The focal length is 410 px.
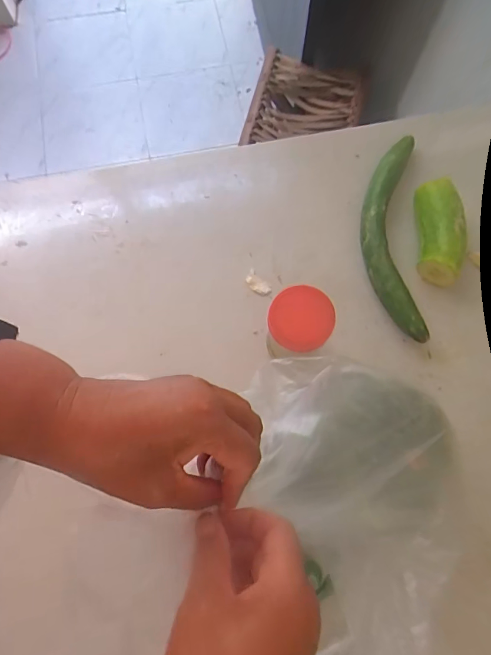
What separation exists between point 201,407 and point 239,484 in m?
0.065

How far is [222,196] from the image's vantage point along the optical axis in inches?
21.88

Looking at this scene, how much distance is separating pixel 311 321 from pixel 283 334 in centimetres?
2.9

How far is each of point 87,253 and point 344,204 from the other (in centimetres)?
35.2

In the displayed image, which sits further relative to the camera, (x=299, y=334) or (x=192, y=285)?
(x=192, y=285)

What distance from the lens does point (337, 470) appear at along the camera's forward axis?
1.012 ft

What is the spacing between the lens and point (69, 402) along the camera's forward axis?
214mm

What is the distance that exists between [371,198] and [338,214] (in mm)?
49

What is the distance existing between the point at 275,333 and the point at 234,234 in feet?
0.677

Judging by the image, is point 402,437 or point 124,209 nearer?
point 402,437

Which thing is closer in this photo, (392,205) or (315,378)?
(315,378)

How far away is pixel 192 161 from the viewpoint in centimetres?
56.0

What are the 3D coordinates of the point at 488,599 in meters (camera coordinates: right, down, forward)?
(0.248, 0.278, 0.415)

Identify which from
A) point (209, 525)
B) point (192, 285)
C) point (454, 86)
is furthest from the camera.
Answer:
point (454, 86)

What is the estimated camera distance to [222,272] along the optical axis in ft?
1.709

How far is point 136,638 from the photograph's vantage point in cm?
22.3

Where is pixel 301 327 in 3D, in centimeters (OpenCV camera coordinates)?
(5.2, 0.0, 37.7)

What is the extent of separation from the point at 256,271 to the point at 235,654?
0.406 metres

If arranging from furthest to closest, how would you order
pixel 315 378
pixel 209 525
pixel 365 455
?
pixel 315 378 > pixel 365 455 > pixel 209 525

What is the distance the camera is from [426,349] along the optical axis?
19.49 inches

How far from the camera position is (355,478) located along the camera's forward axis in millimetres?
314

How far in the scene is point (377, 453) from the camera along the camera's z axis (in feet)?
1.078

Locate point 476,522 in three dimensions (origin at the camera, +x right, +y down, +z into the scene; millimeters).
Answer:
(247, 209, 434)
